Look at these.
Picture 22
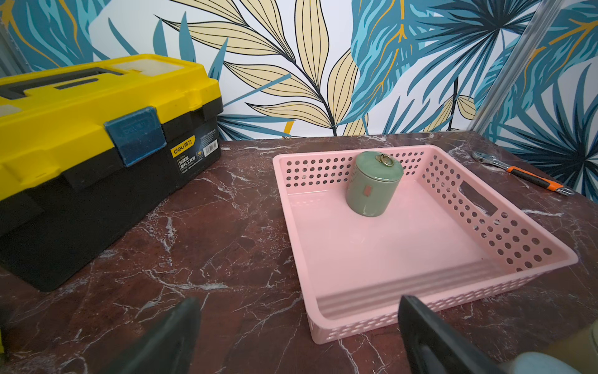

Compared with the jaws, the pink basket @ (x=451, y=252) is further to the right in the image.
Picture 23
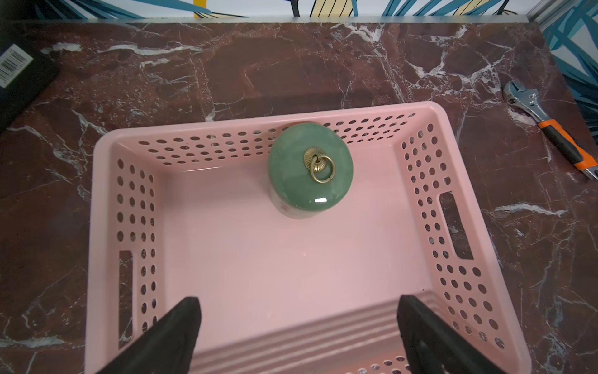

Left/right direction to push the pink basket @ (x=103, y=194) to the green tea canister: right.
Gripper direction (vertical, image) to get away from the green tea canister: down.
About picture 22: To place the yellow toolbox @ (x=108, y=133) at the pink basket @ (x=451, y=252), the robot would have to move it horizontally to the right in the image.
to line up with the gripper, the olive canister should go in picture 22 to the left.
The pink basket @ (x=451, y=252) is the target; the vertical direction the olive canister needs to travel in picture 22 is down.
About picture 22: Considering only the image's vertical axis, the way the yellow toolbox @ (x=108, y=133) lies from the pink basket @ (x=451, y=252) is up.
